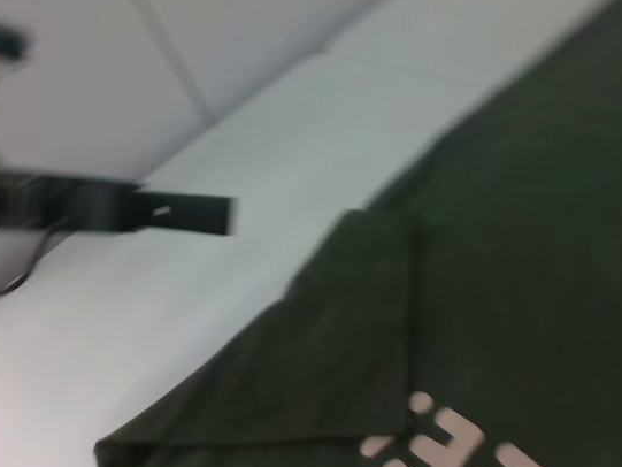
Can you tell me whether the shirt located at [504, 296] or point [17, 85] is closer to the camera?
The shirt located at [504, 296]

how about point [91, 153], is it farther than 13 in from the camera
Yes

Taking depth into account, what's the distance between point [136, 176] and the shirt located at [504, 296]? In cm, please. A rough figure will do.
About 53 cm

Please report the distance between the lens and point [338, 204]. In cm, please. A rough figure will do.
About 60 cm

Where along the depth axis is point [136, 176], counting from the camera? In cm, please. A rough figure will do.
About 84 cm

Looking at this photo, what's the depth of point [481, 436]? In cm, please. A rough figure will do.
About 39 cm

